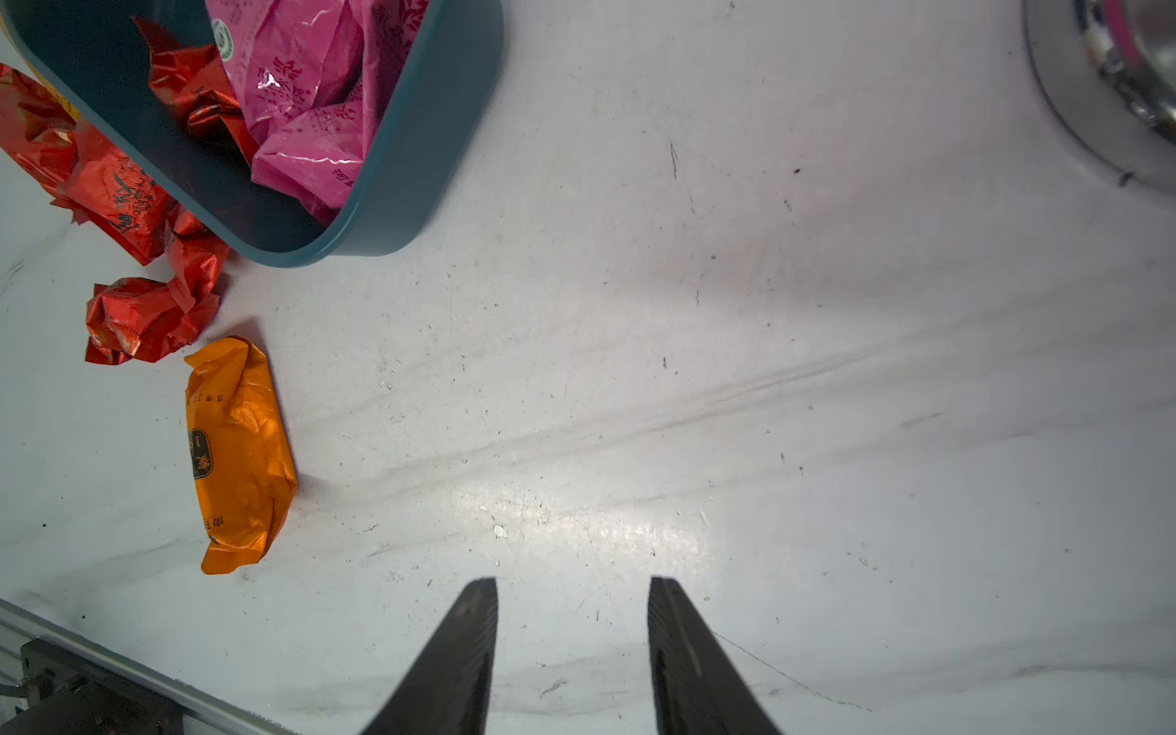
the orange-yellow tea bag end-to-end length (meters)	0.13
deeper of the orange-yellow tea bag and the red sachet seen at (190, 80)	orange-yellow tea bag
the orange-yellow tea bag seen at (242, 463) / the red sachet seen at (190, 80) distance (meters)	0.19
